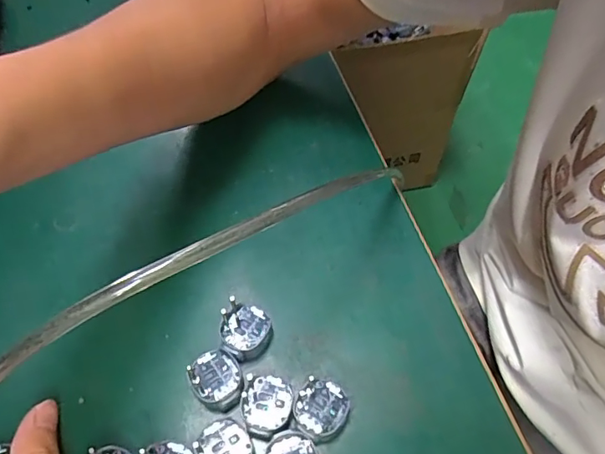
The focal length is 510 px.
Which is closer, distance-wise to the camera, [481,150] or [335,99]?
[335,99]

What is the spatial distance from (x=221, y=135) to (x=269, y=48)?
7.2 cm

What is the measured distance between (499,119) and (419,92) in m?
0.445

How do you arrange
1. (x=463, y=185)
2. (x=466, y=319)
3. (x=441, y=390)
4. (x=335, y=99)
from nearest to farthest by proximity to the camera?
(x=441, y=390), (x=335, y=99), (x=466, y=319), (x=463, y=185)

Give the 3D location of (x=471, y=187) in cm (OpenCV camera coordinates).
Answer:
(42.1, -9.9, 127.4)

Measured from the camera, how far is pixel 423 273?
0.956ft

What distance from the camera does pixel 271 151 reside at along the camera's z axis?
0.345 meters

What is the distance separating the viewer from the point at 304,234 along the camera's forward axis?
0.308 m

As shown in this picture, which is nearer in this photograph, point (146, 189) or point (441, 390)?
point (441, 390)

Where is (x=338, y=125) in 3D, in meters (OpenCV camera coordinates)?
(0.026, -0.071, 0.359)

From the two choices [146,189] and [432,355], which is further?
[146,189]

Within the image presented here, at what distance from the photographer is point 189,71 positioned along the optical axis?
24.6 centimetres

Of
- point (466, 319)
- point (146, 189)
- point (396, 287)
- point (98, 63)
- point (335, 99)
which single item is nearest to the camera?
point (98, 63)

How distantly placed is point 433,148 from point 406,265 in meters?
0.896

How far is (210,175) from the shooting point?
334 mm

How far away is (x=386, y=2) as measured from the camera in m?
0.270

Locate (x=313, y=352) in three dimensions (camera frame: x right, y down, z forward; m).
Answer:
(0.006, 0.066, 0.271)

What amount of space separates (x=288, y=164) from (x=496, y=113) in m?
1.146

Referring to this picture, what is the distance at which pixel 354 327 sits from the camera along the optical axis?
0.911 feet

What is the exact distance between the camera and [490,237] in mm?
472

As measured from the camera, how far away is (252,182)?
33.0 cm

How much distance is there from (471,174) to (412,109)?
0.363 meters

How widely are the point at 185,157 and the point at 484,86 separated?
1.207 meters
